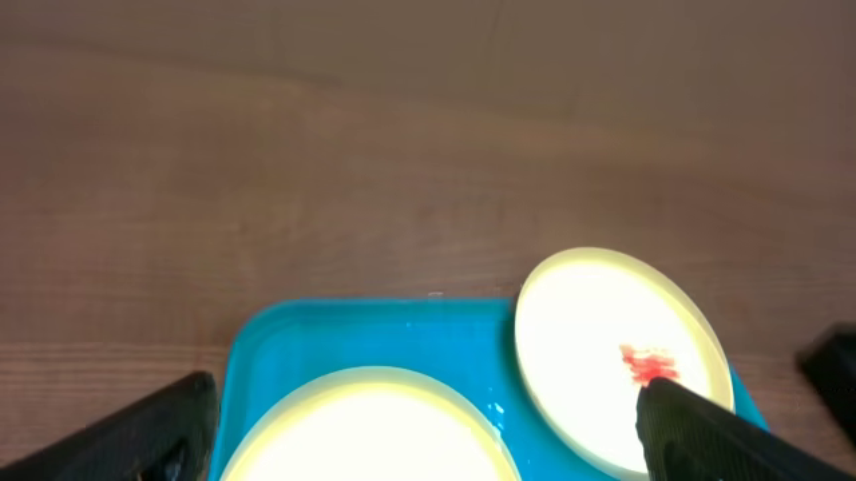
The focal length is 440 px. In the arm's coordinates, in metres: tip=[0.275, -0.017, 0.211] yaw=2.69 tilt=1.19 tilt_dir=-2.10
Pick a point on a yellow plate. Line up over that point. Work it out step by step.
Yellow plate: at (602, 305)
Going straight down, the gripper lands: below the picture
Error right in the picture ~ 0.200 m
Error up in the picture ~ 0.179 m
Picture right, in the arm's axes = (cos(yaw), sin(yaw)) = (cos(2.69), sin(2.69)) = (-0.900, 0.436)
Picture up, in the arm's axes = (-sin(yaw), cos(yaw)) = (-0.436, -0.900)
Move = error right * picture right + error up * picture up = 0.200 * (-0.900, 0.436) + 0.179 * (-0.436, -0.900) = (-0.258, -0.074) m
Target = tip + move = (0.275, -0.017) + (-0.258, -0.074) = (0.017, -0.091) m
Distance to move = sqrt((-0.258)**2 + (-0.074)**2) = 0.268 m
Lined up before moving (within 0.02 m)? 0.268 >= 0.02, so no
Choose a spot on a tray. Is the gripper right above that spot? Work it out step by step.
Tray: at (444, 338)
Going straight down, the gripper lands: below the picture
Error right in the picture ~ 0.058 m
Error up in the picture ~ 0.138 m
Picture right, in the arm's axes = (cos(yaw), sin(yaw)) = (cos(2.69), sin(2.69)) = (-0.900, 0.436)
Picture up, in the arm's axes = (-sin(yaw), cos(yaw)) = (-0.436, -0.900)
Move = error right * picture right + error up * picture up = 0.058 * (-0.900, 0.436) + 0.138 * (-0.436, -0.900) = (-0.112, -0.099) m
Target = tip + move = (0.275, -0.017) + (-0.112, -0.099) = (0.163, -0.116) m
Distance to move = sqrt((-0.112)**2 + (-0.099)**2) = 0.149 m
Lined up (within 0.02 m)? 0.149 >= 0.02, so no
